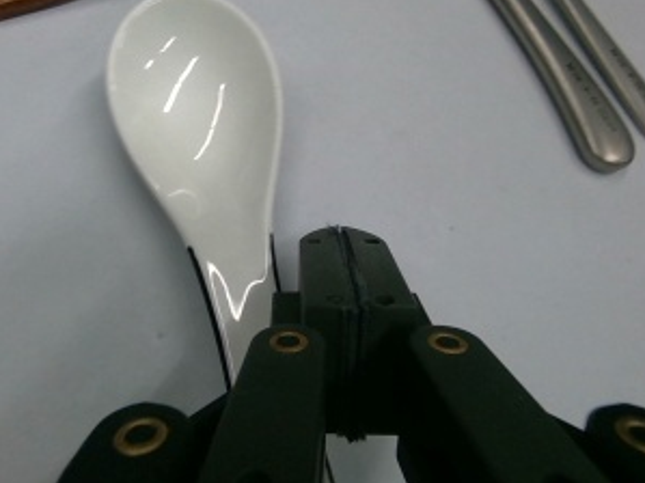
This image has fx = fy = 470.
[request] Depth of the white spoon seen at (197, 108) from the viewer?
[reply] Approx. 107 mm.
[request] How far would I have to move to get from the white spoon seen at (197, 108) to the spot at (471, 257) in a straight line?
[reply] Approx. 81 mm.
[request] Range to the spot at (1, 300)?
[reply] Approx. 100 mm.
[request] From the camera, how far is the spot at (531, 117)?
[reply] Approx. 157 mm.
[request] What's the z-distance of the spot at (341, 167) from the camera?
[reply] Approx. 133 mm.
[request] Compare the spot at (436, 309) with the spot at (344, 393): which one is closer to the camera?
[reply] The spot at (344, 393).
[request] distance from camera to the spot at (471, 257)?
[reply] Approx. 129 mm.
[request] How far does the spot at (531, 117) sit from the spot at (344, 393)?
[reply] Approx. 123 mm.
